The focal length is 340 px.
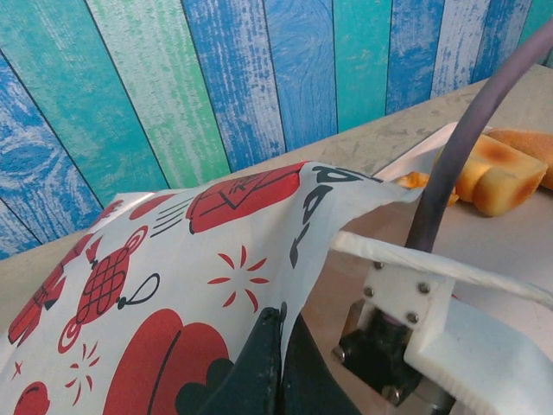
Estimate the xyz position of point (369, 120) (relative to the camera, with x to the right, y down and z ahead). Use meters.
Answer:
(0.156, -0.149, 0.574)

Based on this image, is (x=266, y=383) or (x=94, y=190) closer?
(x=266, y=383)

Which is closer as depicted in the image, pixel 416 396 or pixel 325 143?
pixel 416 396

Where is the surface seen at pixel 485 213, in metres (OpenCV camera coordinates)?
(0.227, 0.006, 0.367)

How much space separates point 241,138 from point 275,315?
438mm

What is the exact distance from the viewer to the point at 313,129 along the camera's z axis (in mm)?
539

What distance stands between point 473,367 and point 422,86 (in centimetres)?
57.7

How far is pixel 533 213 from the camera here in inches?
14.64

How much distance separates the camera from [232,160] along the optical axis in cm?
51.4

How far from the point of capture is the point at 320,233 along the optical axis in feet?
0.311

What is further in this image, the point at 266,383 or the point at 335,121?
the point at 335,121

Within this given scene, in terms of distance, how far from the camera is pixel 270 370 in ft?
0.203

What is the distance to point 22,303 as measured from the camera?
0.382 metres

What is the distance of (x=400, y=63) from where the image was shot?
1.752ft

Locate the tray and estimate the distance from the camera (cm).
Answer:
(518,243), 34.8 cm

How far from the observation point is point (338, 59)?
19.21 inches

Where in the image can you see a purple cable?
(467, 130)

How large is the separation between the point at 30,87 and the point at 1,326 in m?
0.261

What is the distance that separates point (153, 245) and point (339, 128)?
0.454 metres
